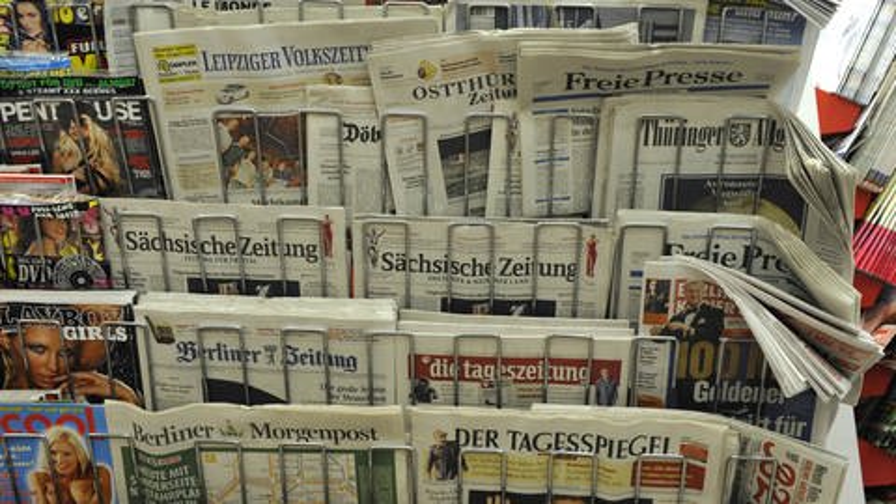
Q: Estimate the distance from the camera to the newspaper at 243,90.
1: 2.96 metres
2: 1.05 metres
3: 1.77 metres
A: 3: 1.77 metres
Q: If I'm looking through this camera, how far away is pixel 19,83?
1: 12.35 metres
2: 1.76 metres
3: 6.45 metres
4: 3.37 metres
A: 2: 1.76 metres
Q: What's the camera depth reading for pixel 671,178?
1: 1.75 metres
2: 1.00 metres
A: 1: 1.75 metres
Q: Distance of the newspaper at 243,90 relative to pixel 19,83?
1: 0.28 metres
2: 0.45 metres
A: 1: 0.28 metres
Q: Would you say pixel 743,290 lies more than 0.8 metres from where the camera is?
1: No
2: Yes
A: 2: Yes
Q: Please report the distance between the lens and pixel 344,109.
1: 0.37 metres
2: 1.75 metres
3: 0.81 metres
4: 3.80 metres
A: 2: 1.75 metres
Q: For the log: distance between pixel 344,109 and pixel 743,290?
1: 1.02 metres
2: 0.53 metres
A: 2: 0.53 metres
